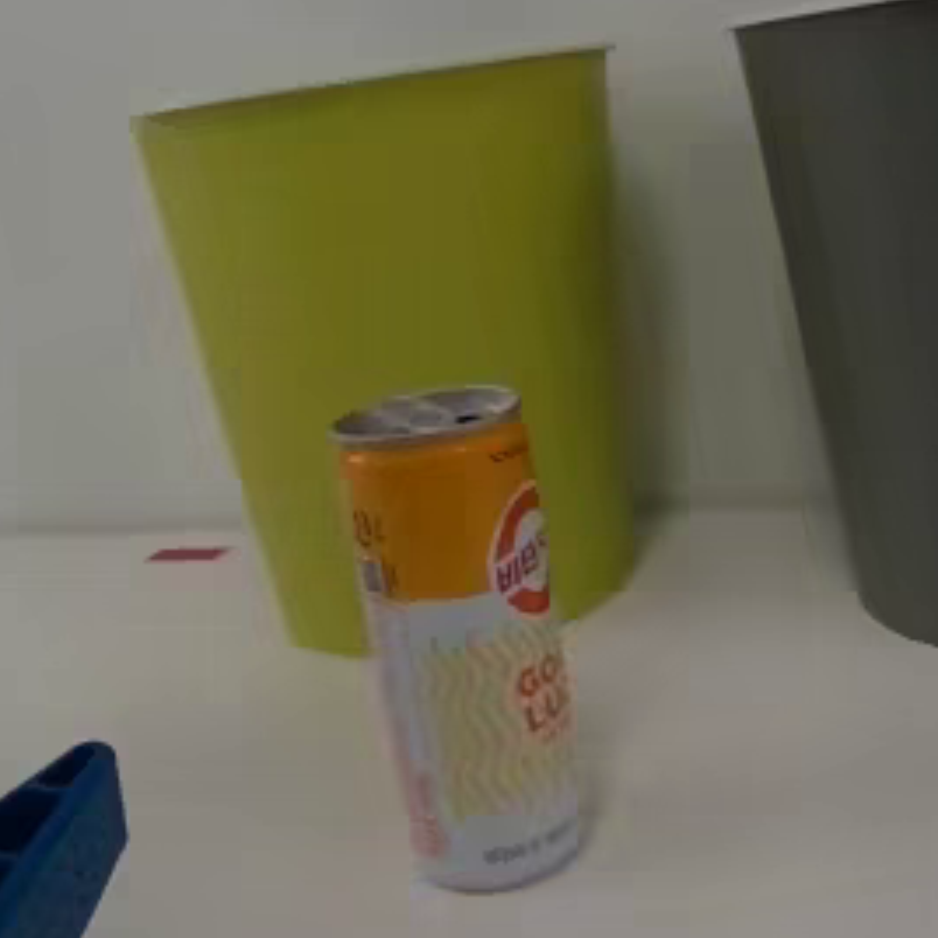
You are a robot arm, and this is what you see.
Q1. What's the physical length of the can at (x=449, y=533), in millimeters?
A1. 139 millimeters.

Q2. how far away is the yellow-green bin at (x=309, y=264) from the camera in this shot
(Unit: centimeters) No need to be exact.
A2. 50 centimeters.

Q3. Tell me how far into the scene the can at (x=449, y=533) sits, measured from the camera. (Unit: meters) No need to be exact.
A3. 0.36 meters.

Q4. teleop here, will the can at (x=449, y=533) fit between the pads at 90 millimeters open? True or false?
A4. True.

